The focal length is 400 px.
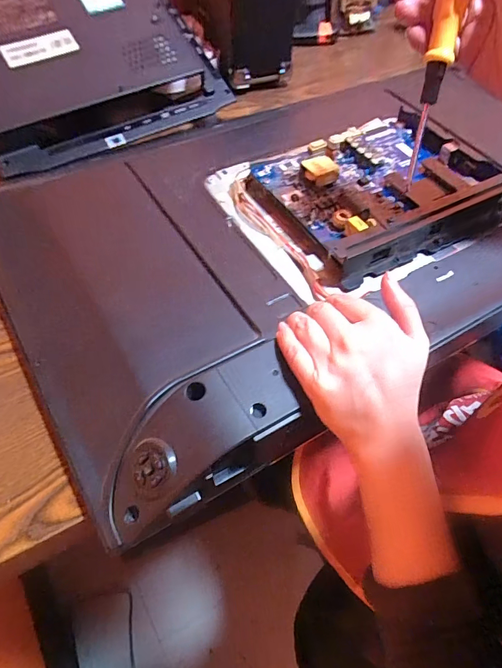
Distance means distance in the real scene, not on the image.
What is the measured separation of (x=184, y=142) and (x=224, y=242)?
0.619 feet

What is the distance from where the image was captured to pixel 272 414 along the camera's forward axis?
0.812 ft

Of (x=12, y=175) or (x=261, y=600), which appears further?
(x=261, y=600)

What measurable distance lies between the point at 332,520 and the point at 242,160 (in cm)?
44.4

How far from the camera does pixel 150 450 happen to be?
0.817ft

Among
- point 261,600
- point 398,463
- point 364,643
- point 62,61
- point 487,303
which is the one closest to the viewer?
point 398,463

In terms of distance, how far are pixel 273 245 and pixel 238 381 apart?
0.588 feet

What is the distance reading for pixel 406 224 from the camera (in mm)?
373

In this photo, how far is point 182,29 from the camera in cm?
59.9

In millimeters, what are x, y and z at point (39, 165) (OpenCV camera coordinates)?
(-231, -179, 500)

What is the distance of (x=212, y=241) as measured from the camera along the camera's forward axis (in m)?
0.401

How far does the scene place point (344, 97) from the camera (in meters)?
0.581

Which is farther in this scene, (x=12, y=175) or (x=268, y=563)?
(x=268, y=563)

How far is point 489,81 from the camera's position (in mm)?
327

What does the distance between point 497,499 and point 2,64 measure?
631 mm

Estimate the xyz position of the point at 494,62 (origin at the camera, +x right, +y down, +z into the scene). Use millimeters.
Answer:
(179, -191, 315)

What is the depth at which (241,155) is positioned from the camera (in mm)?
484

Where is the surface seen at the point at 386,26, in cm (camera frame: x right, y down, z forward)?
(24.5, -52.4, 78.5)

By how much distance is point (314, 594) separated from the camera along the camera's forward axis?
1.658ft

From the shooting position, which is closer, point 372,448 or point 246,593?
point 372,448

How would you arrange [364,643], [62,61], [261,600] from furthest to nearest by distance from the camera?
[261,600] → [62,61] → [364,643]

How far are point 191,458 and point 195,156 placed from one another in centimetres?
36.5

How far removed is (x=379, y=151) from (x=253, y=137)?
0.477 feet
